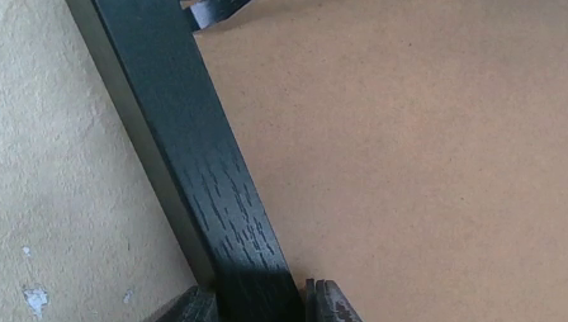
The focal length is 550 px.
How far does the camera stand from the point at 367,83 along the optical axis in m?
0.157

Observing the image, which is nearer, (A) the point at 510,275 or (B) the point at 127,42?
(B) the point at 127,42

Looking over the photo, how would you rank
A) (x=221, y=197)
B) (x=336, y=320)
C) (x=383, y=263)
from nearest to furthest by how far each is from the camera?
(x=336, y=320), (x=221, y=197), (x=383, y=263)

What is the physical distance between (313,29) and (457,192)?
7.1cm

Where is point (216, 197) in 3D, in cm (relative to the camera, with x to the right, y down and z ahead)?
(-1.6, 0.9, 13.1)

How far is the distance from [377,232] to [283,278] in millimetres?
36

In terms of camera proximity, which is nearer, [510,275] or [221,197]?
[221,197]

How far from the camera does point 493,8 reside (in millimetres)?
180

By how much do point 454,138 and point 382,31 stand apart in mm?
43

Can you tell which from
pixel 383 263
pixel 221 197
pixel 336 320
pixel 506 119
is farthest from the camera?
pixel 506 119

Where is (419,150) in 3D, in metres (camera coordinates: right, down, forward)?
(0.041, -0.003, 0.167)

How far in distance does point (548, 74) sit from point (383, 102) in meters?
0.075

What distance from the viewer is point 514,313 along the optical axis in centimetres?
19.3

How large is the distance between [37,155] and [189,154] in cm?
3.9

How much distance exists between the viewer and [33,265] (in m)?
0.135

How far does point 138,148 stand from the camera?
0.140m

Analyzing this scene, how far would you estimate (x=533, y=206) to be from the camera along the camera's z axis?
0.195 m

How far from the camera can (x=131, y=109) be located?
129 millimetres

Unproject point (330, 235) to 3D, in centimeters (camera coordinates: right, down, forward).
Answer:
(1.3, 2.1, 15.4)

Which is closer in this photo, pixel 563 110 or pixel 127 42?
pixel 127 42

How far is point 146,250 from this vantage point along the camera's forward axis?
0.148 m

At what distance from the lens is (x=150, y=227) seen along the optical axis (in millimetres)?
148

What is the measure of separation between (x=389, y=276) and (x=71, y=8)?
0.375 feet
